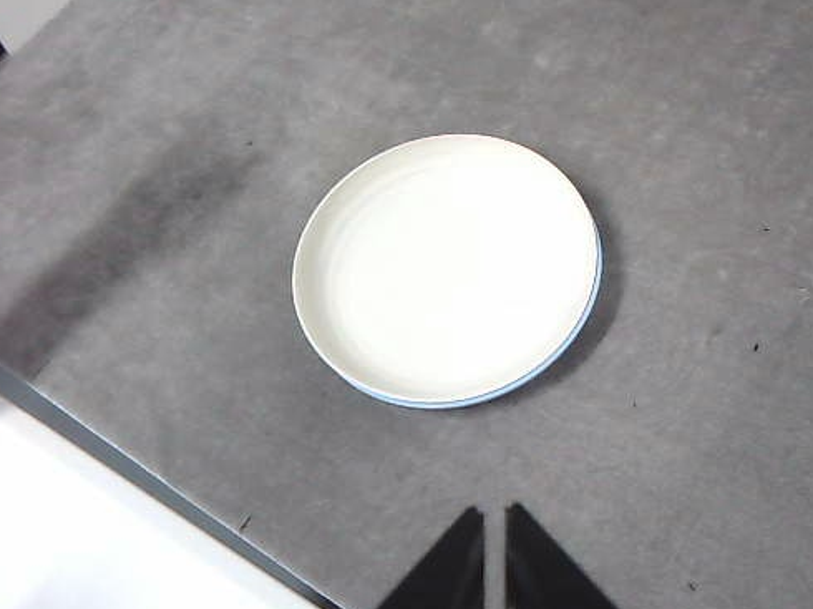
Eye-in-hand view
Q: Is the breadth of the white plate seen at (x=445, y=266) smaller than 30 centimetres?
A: Yes
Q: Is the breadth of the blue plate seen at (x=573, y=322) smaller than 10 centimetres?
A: No
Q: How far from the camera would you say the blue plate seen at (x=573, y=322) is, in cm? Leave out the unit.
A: 46.3
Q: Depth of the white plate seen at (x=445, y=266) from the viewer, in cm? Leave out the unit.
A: 51.0
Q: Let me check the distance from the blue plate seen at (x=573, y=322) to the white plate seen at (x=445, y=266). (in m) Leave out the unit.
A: 0.103
